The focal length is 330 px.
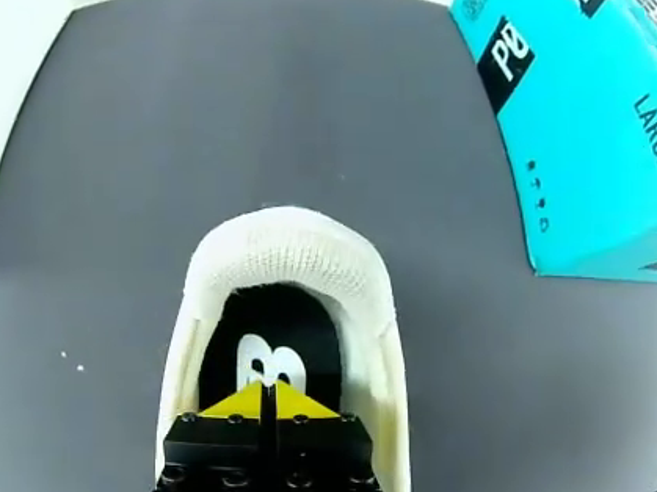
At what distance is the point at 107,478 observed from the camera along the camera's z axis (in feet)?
0.414

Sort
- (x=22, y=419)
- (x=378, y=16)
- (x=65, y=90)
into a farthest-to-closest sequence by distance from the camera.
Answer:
(x=378, y=16)
(x=65, y=90)
(x=22, y=419)

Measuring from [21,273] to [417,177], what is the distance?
0.887 ft

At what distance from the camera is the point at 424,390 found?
171mm

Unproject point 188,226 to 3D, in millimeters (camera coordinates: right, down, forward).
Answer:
(-78, -12, 175)

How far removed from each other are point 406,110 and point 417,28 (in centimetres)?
11.3

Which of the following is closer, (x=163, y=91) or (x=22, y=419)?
(x=22, y=419)

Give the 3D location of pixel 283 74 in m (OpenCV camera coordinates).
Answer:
(-0.028, -0.123, 0.214)

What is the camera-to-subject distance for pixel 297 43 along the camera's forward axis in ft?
0.741

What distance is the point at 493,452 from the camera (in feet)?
0.547

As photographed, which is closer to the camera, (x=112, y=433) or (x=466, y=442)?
(x=112, y=433)

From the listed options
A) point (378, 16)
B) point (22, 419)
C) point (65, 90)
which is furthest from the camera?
point (378, 16)

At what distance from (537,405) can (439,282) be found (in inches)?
4.74

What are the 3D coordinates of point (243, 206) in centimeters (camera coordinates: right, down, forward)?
(-4.7, -2.3, 18.3)

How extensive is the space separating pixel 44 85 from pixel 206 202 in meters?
0.213

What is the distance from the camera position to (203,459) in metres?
0.064

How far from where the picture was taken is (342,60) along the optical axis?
22.6cm

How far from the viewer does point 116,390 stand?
0.143 m

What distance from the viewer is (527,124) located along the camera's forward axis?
0.198 m

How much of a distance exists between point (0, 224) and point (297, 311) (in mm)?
230

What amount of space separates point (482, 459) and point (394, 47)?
12.17 inches

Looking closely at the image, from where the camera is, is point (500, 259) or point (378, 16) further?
point (378, 16)

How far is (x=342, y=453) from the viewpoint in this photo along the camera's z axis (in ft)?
0.235
